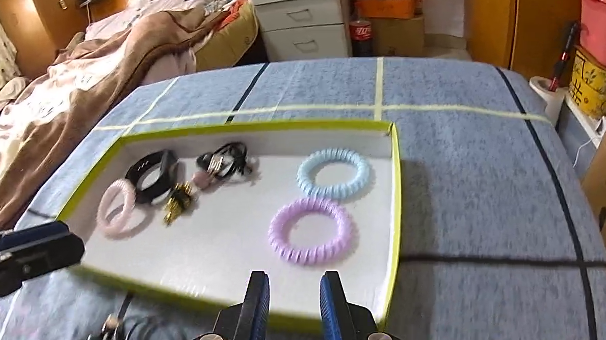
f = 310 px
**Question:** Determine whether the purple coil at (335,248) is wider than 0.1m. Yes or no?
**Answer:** no

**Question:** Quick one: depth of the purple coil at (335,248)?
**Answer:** 18.7cm

